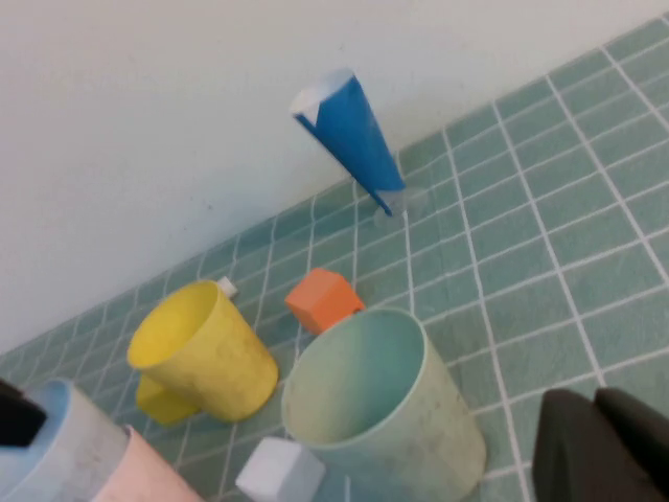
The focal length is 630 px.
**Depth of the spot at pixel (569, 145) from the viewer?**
Close to 0.395m.

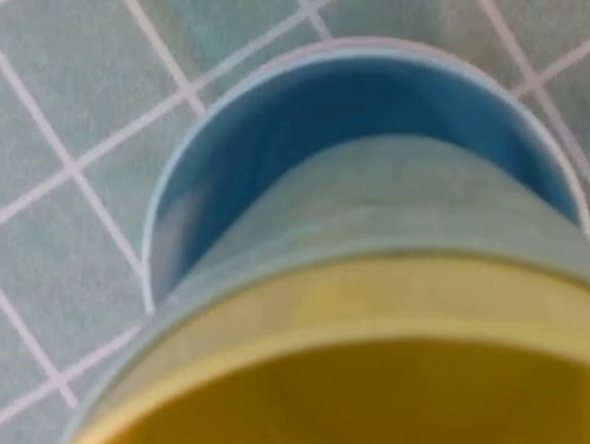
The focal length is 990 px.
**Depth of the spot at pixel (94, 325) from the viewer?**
Close to 0.282m.

